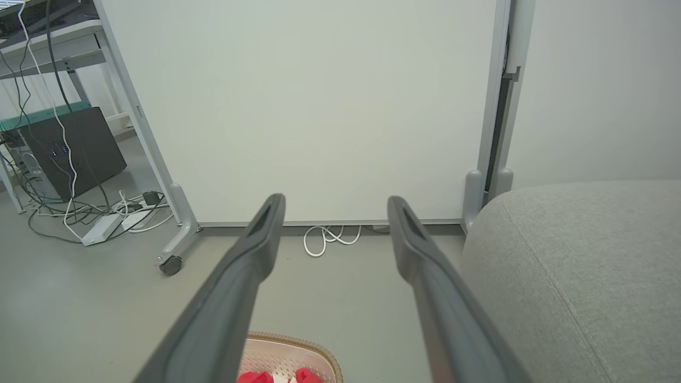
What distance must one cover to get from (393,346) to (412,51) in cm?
66.4

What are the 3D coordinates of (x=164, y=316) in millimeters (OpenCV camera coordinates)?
(-475, 347, 698)

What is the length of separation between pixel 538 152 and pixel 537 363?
0.599 metres

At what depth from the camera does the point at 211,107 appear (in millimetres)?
735

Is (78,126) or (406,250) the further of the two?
(78,126)

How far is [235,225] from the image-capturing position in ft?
3.078

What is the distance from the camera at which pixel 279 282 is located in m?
0.759

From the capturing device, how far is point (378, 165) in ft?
2.445

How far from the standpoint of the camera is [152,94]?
2.437 feet

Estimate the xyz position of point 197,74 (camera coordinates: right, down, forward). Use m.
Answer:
(-0.381, -0.314, 0.696)

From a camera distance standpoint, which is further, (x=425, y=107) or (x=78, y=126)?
(x=78, y=126)

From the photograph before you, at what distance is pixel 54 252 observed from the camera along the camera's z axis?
3.404 ft

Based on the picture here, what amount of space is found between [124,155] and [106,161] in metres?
0.634

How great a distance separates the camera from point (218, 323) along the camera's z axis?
6.0cm

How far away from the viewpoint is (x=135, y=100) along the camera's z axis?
2.497ft

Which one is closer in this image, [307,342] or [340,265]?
[307,342]

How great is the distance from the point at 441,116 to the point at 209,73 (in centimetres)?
62.1
